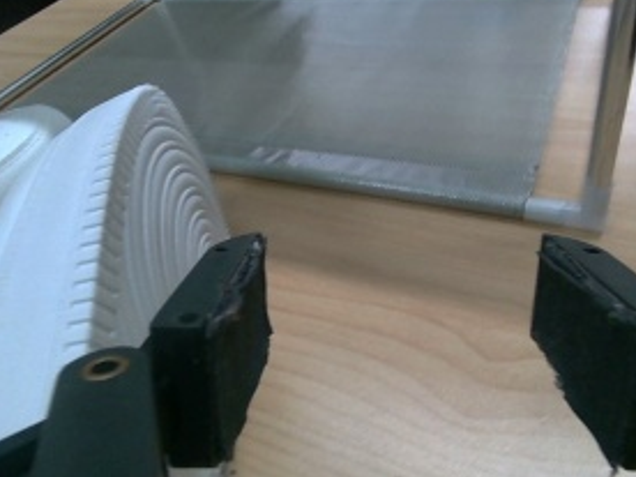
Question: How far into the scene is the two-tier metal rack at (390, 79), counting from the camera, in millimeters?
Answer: 344 millimeters or so.

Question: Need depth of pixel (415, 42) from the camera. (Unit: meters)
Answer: Depth: 0.37 meters.

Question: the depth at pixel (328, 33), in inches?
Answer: Close to 16 inches.

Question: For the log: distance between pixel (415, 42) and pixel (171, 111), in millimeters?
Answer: Around 230 millimeters.

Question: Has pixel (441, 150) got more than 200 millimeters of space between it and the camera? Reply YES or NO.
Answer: YES

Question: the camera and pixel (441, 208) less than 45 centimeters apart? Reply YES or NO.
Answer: YES

